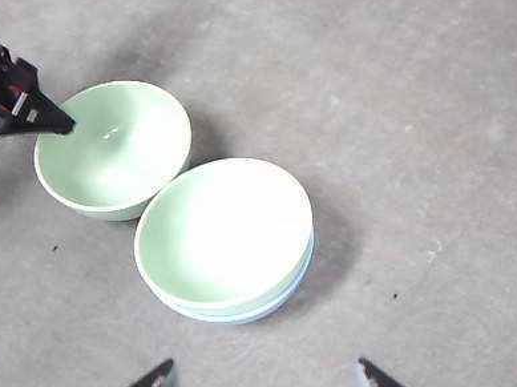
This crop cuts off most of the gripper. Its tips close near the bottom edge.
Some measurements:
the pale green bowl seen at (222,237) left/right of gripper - Left
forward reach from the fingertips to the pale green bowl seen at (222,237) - 37.5 cm
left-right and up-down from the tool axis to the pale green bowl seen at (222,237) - Left: 3.8 cm, down: 9.8 cm
